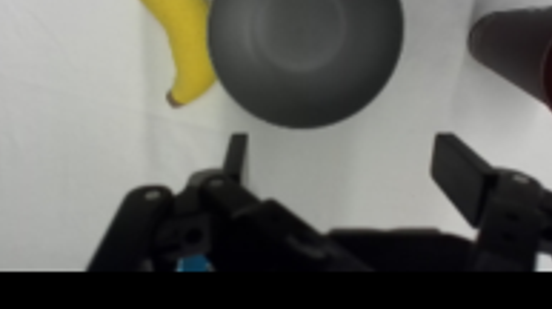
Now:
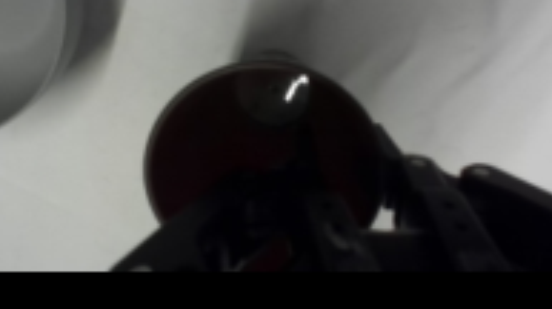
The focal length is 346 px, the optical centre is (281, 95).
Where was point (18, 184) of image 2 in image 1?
[327, 157]
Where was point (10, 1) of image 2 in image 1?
[315, 35]
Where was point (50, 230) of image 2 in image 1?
[350, 184]
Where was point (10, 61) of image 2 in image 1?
[322, 73]
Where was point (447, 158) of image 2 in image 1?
out of view
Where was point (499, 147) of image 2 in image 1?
out of view
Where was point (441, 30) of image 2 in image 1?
out of view
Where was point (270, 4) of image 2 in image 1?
out of view
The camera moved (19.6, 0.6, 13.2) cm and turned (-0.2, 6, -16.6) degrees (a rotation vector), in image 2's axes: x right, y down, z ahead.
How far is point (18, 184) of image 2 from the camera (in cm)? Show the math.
Match in image 1: (327, 157)
Lens distortion: small
Without the rotation = (327, 157) rotated by (0.2, -6, 16.6) degrees = (272, 161)
Disparity in x = 272 - 18 = 254 px
Pixels from centre = 272 - 281 = -9 px
Depth = (focal length * move right - pixels from centre * move ahead) / disparity = (346 * 19.6 - (-9) * 13.2) / 254 = (6781.6 - (-118.8)) / 254 = 6900.4 / 254 = 27.2 cm
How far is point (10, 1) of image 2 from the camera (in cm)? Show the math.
Match in image 1: (315, 35)
Lens distortion: small
Without the rotation = (315, 35) rotated by (0.2, -6, 16.6) degrees = (295, 41)
Disparity in x = 295 - 10 = 285 px
Pixels from centre = 295 - 281 = 14 px
Depth = (focal length * move right - pixels from centre * move ahead) / disparity = (346 * 19.6 - 14 * 13.2) / 285 = (6781.6 - 184.8) / 285 = 6596.8 / 285 = 23.1 cm
